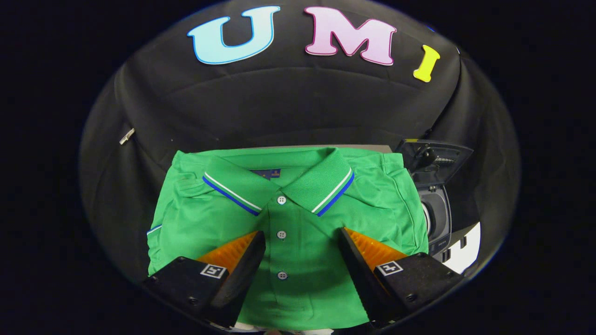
Question: Which is more close to camera, the spot at pixel (376,203) or the spot at pixel (418,165)?
Answer: spot at pixel (376,203)

Question: What's the distance to the spot at pixel (317,180) from the camera position (cm)? Number only.
Answer: 16

Question: From the camera's point of view, is the spot at pixel (400,176) or the spot at pixel (377,118) farther away?
Answer: spot at pixel (377,118)

Question: Estimate how far from the lens the spot at pixel (311,178) is. I need it in cm. Number only.
Answer: 17

Question: Using depth, how far is the spot at pixel (305,201) from the spot at pixel (376,203) (cm)? Number only.
Answer: 8

Question: How far away from the viewer does the spot at pixel (305,201) sit (cm)? Number only.
Answer: 16

Question: Distance from the spot at pixel (311,178) to the spot at pixel (400,176) (cm)? Number only.
Answer: 13

